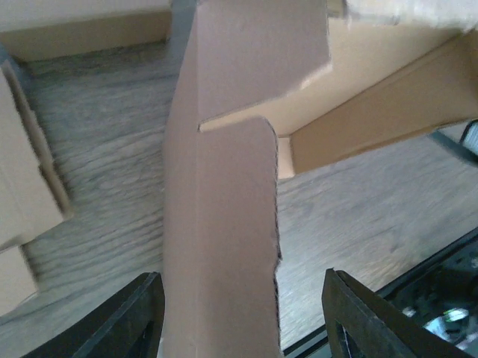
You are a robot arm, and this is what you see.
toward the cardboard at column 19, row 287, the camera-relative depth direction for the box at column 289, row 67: farther
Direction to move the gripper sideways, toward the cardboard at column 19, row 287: left.
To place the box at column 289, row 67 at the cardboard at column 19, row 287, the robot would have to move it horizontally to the left in the image.
